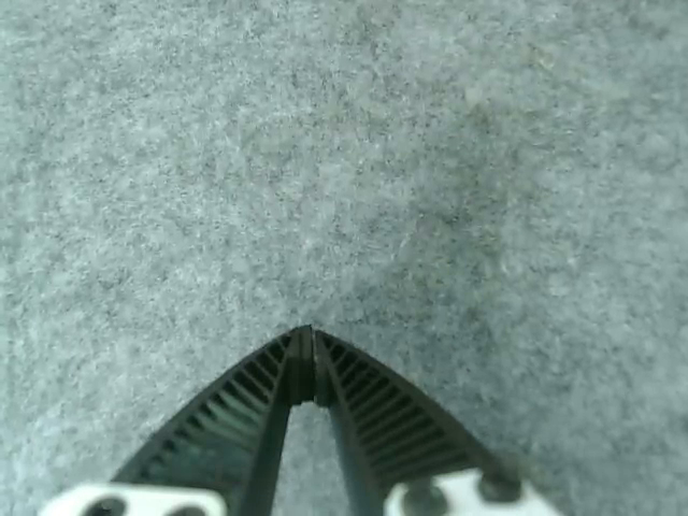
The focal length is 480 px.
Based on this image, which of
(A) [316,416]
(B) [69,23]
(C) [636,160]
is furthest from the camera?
(B) [69,23]

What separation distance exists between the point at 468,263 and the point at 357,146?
0.058 m

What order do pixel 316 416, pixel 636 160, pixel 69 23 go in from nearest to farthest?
pixel 316 416 → pixel 636 160 → pixel 69 23

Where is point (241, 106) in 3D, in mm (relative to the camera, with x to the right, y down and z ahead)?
(-38, -57, 183)

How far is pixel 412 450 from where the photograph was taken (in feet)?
0.272

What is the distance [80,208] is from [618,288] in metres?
0.187

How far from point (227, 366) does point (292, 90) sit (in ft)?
0.341

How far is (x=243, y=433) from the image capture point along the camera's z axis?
87 mm

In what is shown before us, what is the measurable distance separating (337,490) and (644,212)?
137 mm

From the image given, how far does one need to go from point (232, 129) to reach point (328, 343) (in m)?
0.097

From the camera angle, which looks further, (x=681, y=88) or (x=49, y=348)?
(x=681, y=88)

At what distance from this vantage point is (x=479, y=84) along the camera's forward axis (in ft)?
0.601

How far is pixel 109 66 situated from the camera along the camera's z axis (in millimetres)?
191

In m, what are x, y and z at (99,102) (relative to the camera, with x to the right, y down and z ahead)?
(-0.093, -0.060, 0.186)

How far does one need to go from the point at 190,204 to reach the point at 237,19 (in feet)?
0.265

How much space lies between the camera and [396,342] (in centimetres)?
15.7

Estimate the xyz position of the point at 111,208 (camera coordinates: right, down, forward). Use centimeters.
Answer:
(-8.2, -1.8, 17.3)

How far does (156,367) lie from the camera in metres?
0.157

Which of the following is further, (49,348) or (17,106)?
(17,106)

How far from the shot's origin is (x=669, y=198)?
0.168 meters

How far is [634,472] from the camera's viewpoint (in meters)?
0.144

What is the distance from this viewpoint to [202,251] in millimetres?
168

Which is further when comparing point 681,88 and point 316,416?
point 681,88
